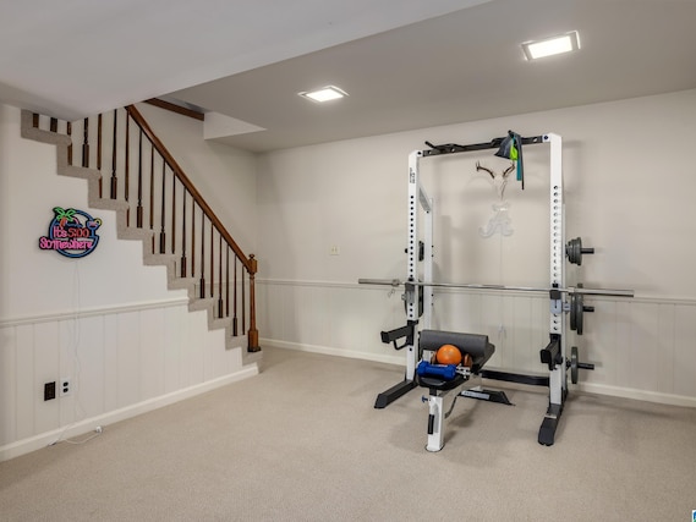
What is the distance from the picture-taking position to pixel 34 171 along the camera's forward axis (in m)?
2.95

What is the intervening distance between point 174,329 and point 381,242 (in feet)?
7.84

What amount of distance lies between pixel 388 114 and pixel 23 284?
3.20 m

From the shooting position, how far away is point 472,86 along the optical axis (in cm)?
364

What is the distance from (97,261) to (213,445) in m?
1.54

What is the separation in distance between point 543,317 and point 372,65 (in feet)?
8.89

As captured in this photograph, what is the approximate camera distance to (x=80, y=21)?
6.11 ft

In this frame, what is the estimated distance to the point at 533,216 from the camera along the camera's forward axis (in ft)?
14.3

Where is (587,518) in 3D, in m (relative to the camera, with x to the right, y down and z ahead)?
(1.12, 1.21, 2.23)

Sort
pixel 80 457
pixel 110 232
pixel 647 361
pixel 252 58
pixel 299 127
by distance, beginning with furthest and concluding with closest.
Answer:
pixel 299 127
pixel 647 361
pixel 110 232
pixel 80 457
pixel 252 58

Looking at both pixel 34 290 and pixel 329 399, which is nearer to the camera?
pixel 34 290

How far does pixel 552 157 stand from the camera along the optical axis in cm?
357

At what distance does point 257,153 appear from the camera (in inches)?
236

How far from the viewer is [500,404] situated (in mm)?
3834

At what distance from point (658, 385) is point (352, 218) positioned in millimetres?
3250

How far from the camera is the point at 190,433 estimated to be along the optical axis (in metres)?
3.18

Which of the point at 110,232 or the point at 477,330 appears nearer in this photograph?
the point at 110,232

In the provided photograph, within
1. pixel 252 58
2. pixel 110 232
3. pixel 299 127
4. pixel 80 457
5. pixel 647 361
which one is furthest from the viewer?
pixel 299 127

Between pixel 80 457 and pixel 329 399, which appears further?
pixel 329 399

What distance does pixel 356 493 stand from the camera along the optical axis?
2431mm

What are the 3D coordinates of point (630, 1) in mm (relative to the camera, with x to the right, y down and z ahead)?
(1438, -1322, 2442)

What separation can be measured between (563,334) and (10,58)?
3924mm

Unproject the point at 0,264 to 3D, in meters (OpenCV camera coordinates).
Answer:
(-2.13, 0.02, 2.79)
